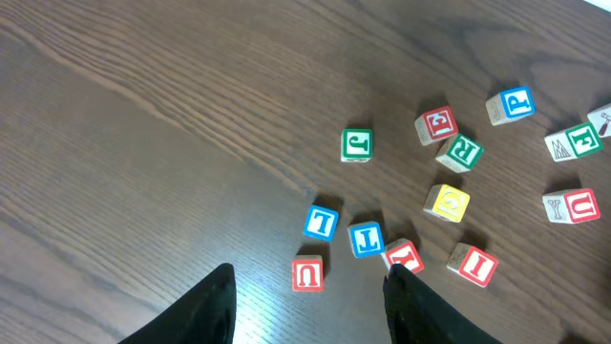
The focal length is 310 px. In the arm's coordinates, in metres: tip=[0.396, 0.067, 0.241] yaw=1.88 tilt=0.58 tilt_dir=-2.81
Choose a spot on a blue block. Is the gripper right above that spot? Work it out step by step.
Blue block: at (323, 218)
Where the gripper would land: (308, 233)
Error right in the picture ≈ 0.014 m
Error up in the picture ≈ 0.015 m
Picture right, in the arm's axes = (cos(yaw), sin(yaw)) = (cos(1.88), sin(1.88)) = (-0.304, 0.953)
Picture up, in the arm's axes = (-sin(yaw), cos(yaw)) = (-0.953, -0.304)
Move = error right × picture right + error up × picture up = 0.014 × (-0.304, 0.953) + 0.015 × (-0.953, -0.304) = (-0.019, 0.009) m
Target = tip + move = (0.396, 0.067) + (-0.019, 0.009) = (0.377, 0.076) m
Length of the move = √((-0.019)² + 0.009²) = 0.021 m
Lined up (within 0.02 m)? 0.021 ≥ 0.02, so no
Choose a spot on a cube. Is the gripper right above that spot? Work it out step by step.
Cube: at (446, 202)
Where the gripper would land: (308, 233)
Error right in the picture ≈ 0.138 m
Error up in the picture ≈ 0.032 m
Picture right, in the arm's axes = (cos(yaw), sin(yaw)) = (cos(1.88), sin(1.88)) = (-0.304, 0.953)
Picture up, in the arm's axes = (-sin(yaw), cos(yaw)) = (-0.953, -0.304)
Move = error right × picture right + error up × picture up = 0.138 × (-0.304, 0.953) + 0.032 × (-0.953, -0.304) = (-0.072, 0.122) m
Target = tip + move = (0.396, 0.067) + (-0.072, 0.122) = (0.324, 0.189) m
Length of the move = √((-0.072)² + 0.122²) = 0.142 m
Lined up (within 0.02 m)? 0.142 ≥ 0.02, so no
